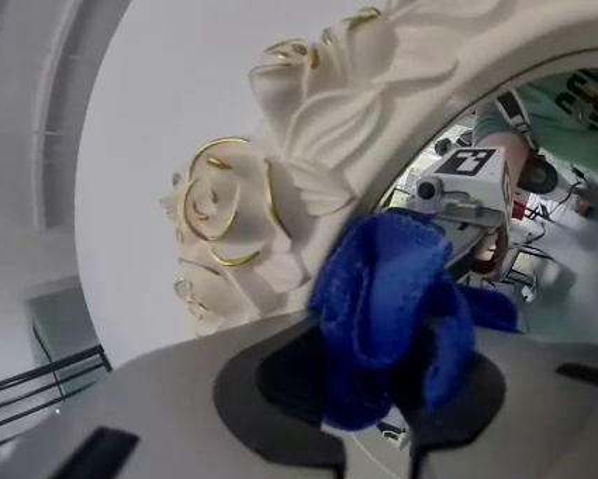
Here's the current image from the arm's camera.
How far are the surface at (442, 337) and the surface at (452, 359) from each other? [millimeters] 9 mm
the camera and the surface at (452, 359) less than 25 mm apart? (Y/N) N
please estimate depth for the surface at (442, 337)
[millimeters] 65 mm
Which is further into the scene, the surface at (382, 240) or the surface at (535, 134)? the surface at (535, 134)
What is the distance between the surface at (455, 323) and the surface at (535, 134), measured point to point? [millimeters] 580 mm
